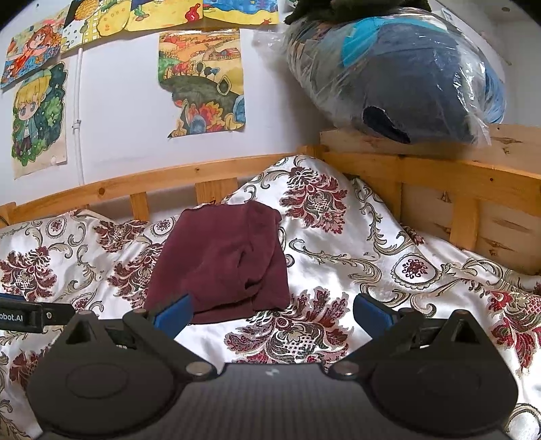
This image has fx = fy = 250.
what depth is pixel <227, 147> at
I need it in centimetres. -> 71.3
what depth is pixel <173, 111> at
I need it in centimetres. -> 63.1
what depth is pixel <222, 195> at
I need it in centimetres. -> 68.1
what depth is pixel <184, 357> at
I need it in centimetres. -> 6.1
what depth is pixel <448, 332> at
I need it in centimetres. -> 6.4
what depth is pixel <276, 176> at
I need it in centimetres. -> 58.7
